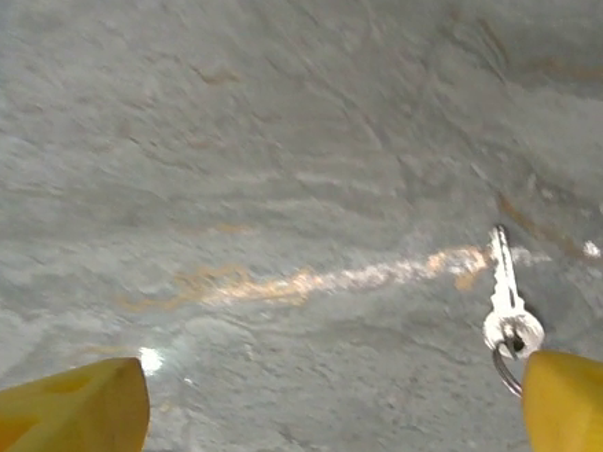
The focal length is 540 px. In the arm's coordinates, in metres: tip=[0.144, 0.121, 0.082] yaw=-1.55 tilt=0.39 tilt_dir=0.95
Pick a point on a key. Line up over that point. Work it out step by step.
Key: pixel (503, 291)
Where the gripper would land: (407, 253)
Gap right in the picture ≈ 0.027 m
Gap up in the picture ≈ -0.010 m
Picture right, in the arm's axes = (cos(yaw), sin(yaw)) = (cos(-1.55), sin(-1.55)) = (0.021, -1.000)
Picture up, in the arm's axes = (-sin(yaw), cos(yaw)) = (1.000, 0.021)
Move = gap right × picture right + gap up × picture up = 0.027 × (0.021, -1.000) + (-0.010) × (1.000, 0.021) = (-0.009, -0.027) m
New position = tip + move = (0.144, 0.121) + (-0.009, -0.027) = (0.135, 0.094) m
Distance to move = √((-0.009)² + (-0.027)²) = 0.028 m
Lined up before the move (within 0.02 m)? 0.028 ≥ 0.02, so no
